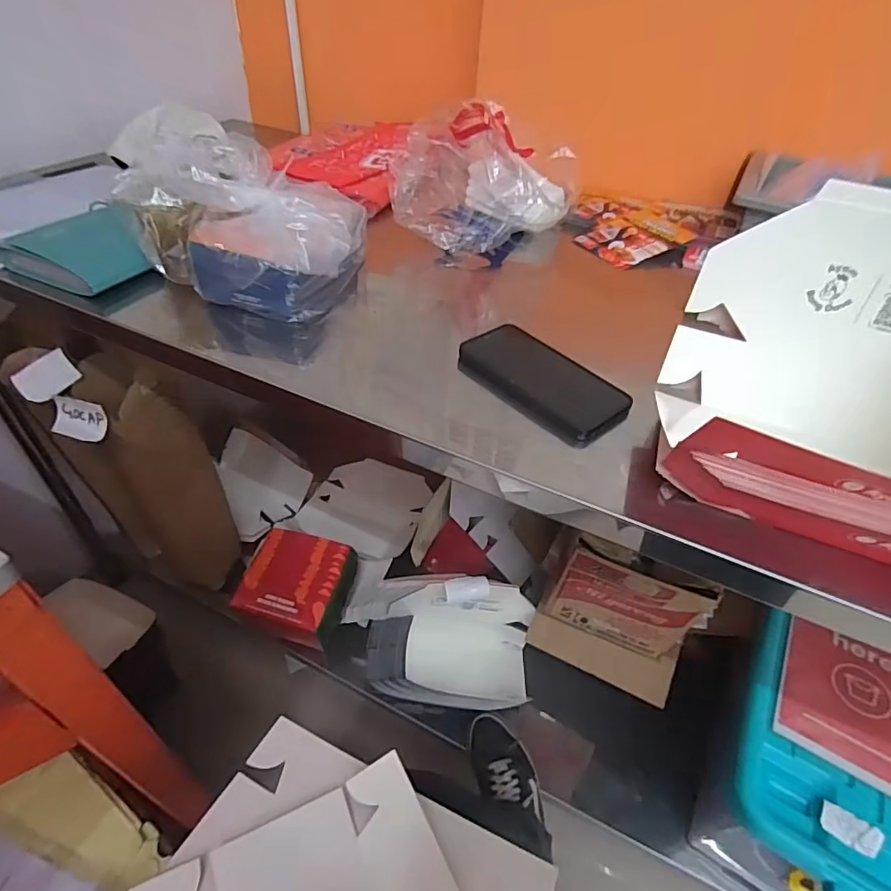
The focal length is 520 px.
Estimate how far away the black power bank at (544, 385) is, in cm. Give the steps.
Endpoints: (467, 339), (612, 429)
Real size ~ 16.4 cm
Size in pixels = sqrt((612 - 467)**2 + (429 - 339)**2) = 171 px
Distance from the camera = focal length * real size / size in pixels = 520 * 16.4 / 171 = 49.9 cm
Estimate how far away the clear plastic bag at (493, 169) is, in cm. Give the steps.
Endpoints: (391, 179), (576, 179)
Real size ~ 25.3 cm
Size in pixels = 576 - 391 = 185 px
Distance from the camera = focal length * real size / size in pixels = 520 * 25.3 / 185 = 71.1 cm
